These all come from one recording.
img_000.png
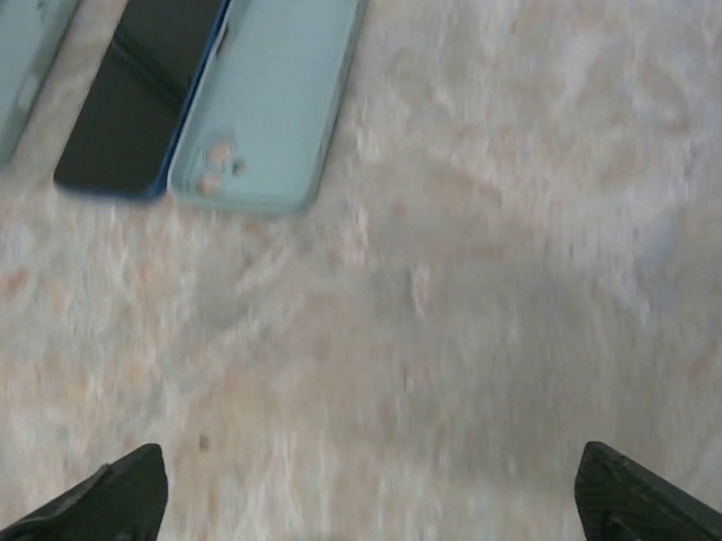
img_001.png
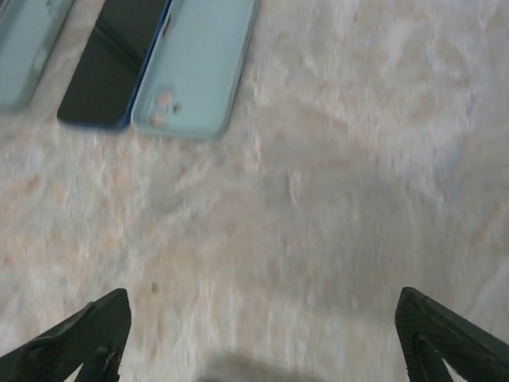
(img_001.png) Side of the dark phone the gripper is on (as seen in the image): right
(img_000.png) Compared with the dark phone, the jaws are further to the right in the image.
